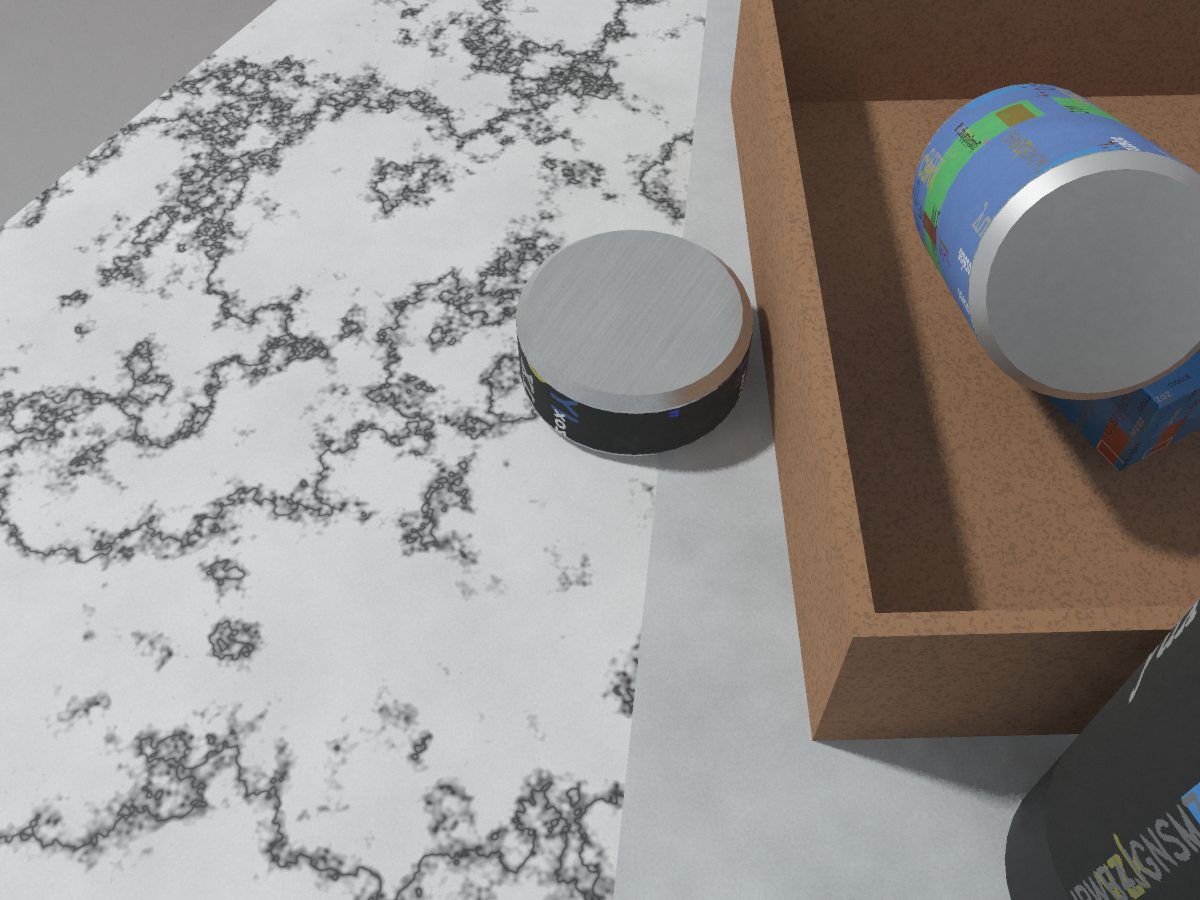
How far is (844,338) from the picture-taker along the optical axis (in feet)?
1.532

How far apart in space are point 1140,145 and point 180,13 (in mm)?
1934

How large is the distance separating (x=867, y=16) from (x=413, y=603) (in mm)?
305

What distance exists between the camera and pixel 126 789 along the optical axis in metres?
0.373

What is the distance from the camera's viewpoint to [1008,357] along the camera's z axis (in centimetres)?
35.4

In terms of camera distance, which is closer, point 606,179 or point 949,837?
point 949,837

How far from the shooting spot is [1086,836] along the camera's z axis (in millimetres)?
298

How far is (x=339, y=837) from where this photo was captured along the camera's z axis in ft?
1.196

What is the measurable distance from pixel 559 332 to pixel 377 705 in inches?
5.54

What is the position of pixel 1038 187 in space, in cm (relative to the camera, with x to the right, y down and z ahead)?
(12.0, -7.2, 33.4)

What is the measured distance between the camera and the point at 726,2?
0.587 meters

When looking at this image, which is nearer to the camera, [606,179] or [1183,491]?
[1183,491]

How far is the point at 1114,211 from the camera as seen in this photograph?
33.3 centimetres

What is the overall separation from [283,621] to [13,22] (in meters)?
1.917

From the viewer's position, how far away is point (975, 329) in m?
0.355

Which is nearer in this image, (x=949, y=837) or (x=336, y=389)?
(x=949, y=837)

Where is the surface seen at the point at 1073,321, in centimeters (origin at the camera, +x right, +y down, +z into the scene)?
(13.5, -3.7, 34.8)
